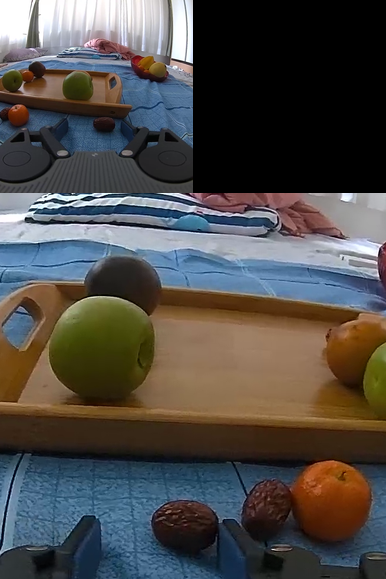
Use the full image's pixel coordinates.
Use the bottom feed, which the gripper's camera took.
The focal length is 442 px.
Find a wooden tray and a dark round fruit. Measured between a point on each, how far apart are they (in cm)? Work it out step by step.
Wooden tray: at (235, 351), depth ≈ 33.9 cm
Dark round fruit: at (122, 284), depth ≈ 32.9 cm
Gap in the image plane ≈ 10.2 cm
Depth gap = 33.9 − 32.9 = 1.0 cm
Straight-line distance = √(gap in the image plane² + depth gap²) = √(10.2² + 1.0²) = 10.2 cm
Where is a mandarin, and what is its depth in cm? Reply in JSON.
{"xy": [331, 499], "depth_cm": 17.0}
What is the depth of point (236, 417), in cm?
21.7
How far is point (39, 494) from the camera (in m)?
0.190
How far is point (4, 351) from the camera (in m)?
0.263
